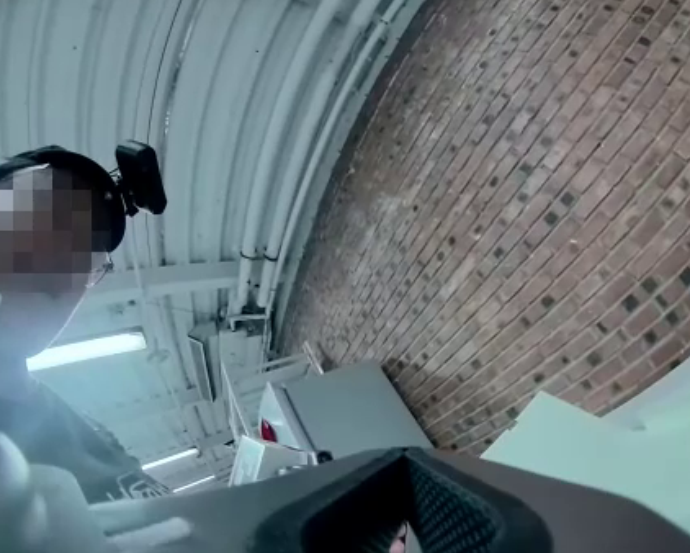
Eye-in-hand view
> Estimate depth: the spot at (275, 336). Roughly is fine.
98 in.
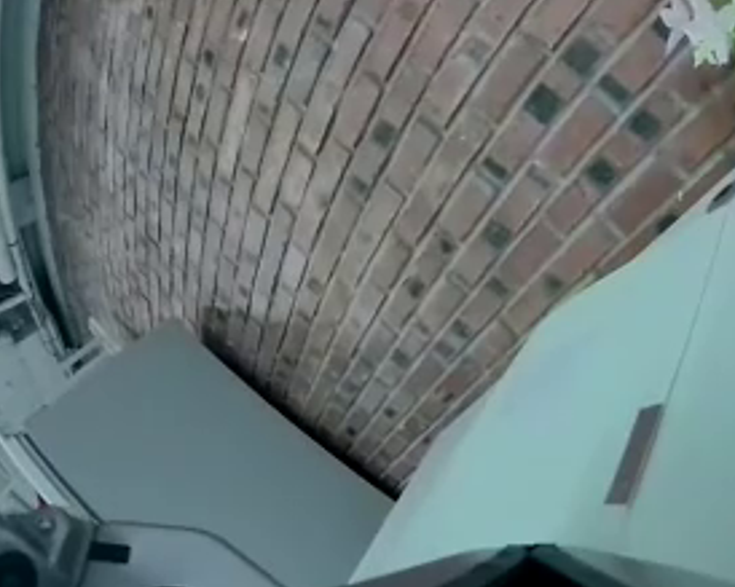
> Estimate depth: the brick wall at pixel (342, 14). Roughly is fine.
23 in.
